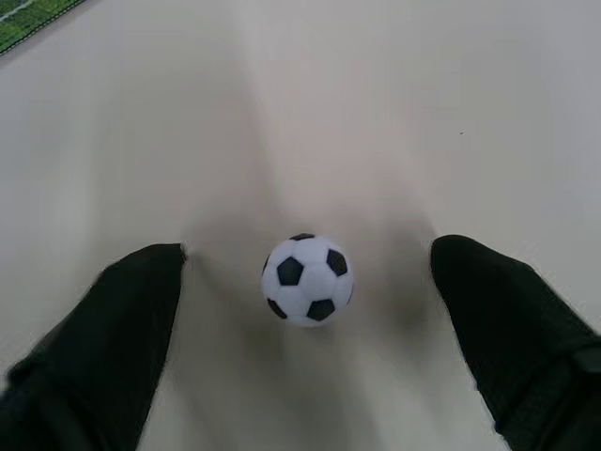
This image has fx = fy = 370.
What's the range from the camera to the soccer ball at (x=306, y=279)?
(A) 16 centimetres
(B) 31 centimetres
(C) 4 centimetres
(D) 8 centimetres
(D)
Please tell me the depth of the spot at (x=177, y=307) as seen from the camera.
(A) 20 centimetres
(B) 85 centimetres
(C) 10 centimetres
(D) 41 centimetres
(C)
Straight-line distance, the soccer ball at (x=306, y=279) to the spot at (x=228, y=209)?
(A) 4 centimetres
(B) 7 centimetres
(A)
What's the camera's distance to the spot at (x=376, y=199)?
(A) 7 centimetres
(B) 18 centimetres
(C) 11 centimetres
(C)
